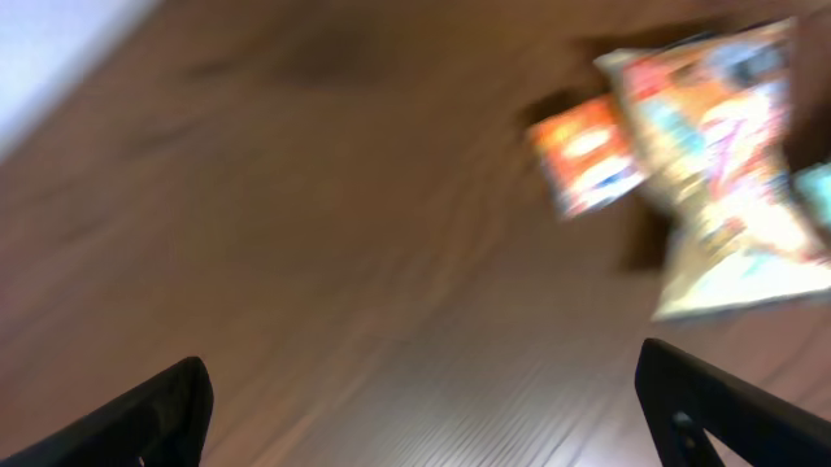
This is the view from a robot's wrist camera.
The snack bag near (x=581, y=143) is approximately 6.4 cm in width.
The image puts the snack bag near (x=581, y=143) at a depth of 33.2 cm.
